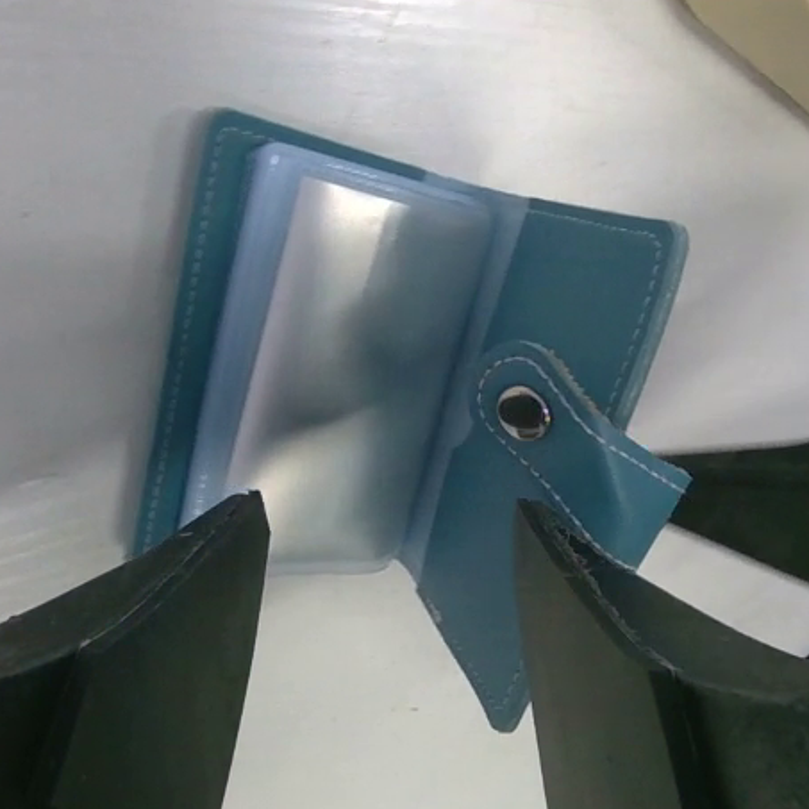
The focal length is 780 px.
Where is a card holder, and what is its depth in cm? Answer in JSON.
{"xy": [402, 304], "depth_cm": 18.7}
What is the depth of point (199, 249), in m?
0.164
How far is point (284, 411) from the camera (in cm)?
18.4
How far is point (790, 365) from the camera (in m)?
0.336
